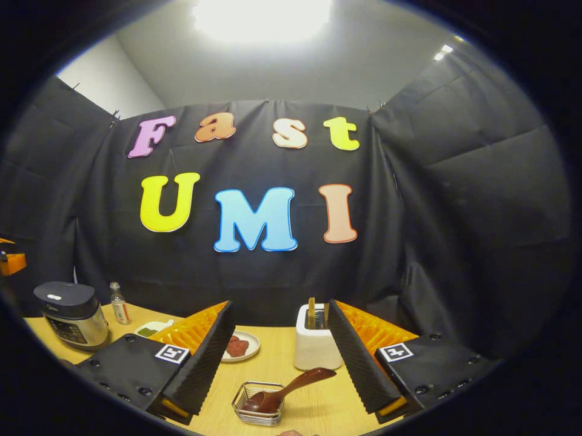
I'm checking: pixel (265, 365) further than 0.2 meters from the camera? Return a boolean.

true

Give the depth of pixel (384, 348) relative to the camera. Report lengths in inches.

about 2.5 inches

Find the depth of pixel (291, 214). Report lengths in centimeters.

about 84.3 centimeters

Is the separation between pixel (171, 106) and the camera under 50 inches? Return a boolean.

false

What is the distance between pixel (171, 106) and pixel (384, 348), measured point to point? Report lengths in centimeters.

about 289.3 centimeters

